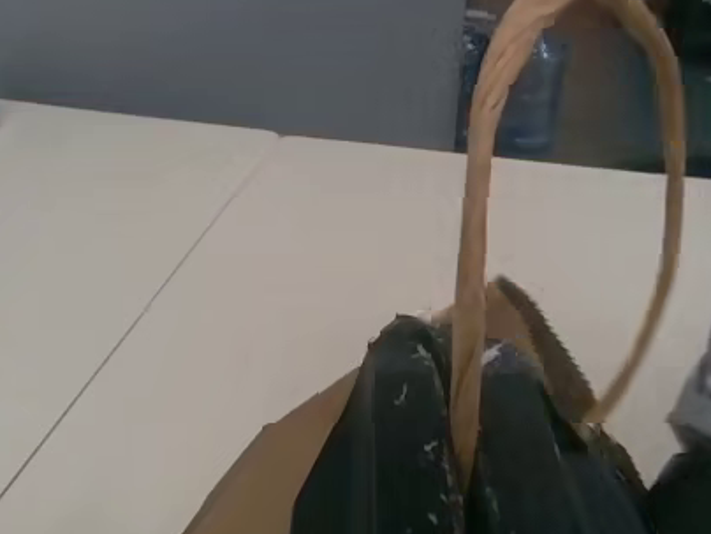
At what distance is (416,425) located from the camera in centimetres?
6.7

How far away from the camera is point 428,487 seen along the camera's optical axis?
61mm

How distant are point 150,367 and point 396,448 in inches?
13.92

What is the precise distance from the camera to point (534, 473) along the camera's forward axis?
2.46 inches

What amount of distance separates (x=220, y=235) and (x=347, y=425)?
1.477 ft

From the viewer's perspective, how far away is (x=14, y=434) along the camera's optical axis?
354 millimetres

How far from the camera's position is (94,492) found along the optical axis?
1.066ft

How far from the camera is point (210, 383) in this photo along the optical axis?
384 mm

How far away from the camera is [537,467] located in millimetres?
63

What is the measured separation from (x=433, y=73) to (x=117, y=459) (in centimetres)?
52.4

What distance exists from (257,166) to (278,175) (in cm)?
2.5

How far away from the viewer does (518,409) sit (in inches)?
2.74

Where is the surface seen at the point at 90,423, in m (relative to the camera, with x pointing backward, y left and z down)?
(-0.360, 0.137, 0.081)

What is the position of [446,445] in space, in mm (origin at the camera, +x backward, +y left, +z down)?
(-66, -9, 17)

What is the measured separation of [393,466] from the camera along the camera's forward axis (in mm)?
63

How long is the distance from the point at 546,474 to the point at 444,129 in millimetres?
720

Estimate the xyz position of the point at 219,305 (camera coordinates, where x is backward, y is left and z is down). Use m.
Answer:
(-0.441, 0.086, 0.025)

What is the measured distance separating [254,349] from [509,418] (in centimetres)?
34.7
